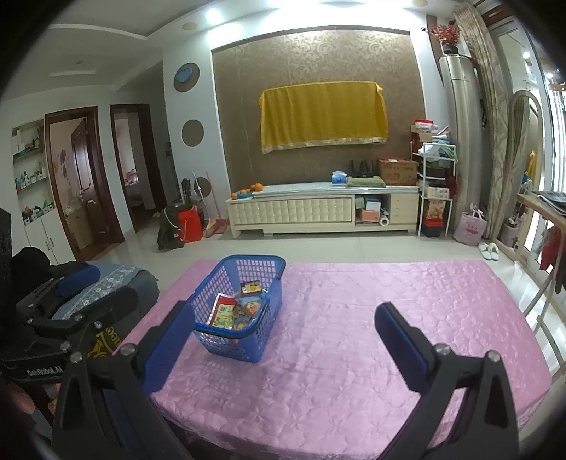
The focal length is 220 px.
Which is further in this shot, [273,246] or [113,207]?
[113,207]

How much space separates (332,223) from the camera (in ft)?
5.648

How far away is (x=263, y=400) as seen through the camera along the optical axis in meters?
0.295

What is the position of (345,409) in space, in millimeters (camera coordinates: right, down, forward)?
(99, 271, 262)

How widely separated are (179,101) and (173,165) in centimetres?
130.8

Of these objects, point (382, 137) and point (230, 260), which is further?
point (382, 137)

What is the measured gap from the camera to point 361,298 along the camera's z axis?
0.504 metres

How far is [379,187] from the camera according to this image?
1.531 m

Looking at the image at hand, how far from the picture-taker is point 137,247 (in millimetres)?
2075

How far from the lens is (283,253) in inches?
62.92

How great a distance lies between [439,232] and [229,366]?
1822 millimetres

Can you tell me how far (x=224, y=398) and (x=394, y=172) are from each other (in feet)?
5.773

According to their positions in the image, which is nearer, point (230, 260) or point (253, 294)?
point (253, 294)

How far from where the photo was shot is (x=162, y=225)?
178.7cm

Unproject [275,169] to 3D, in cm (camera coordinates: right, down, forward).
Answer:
(-8.1, -67.5, 195.6)

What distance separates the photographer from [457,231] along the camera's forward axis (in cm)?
138.0

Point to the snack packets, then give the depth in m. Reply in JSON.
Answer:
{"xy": [239, 308], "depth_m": 0.446}

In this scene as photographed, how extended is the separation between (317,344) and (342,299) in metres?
0.149
